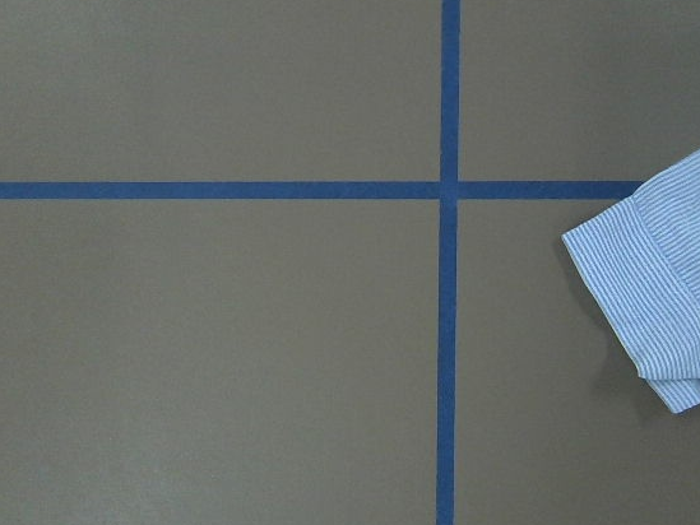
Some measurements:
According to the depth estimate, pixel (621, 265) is 319 mm from the camera.
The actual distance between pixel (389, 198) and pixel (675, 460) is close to 217 mm.
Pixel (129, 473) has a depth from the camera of 356 mm.
